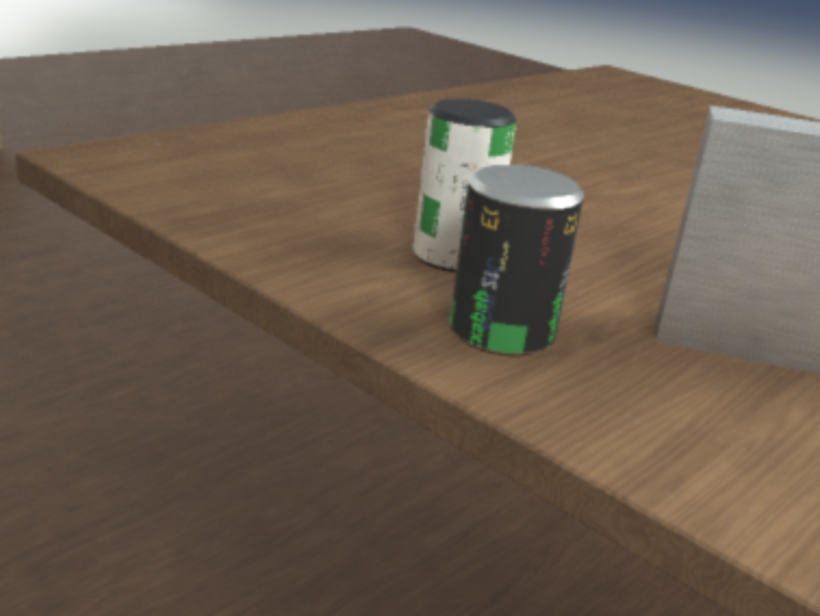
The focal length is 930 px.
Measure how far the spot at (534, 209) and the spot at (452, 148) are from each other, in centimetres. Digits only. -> 14.0
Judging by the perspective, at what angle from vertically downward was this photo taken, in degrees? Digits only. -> 64
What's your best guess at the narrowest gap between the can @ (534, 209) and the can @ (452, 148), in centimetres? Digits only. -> 5.8
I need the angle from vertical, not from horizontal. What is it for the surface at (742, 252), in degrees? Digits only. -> 0
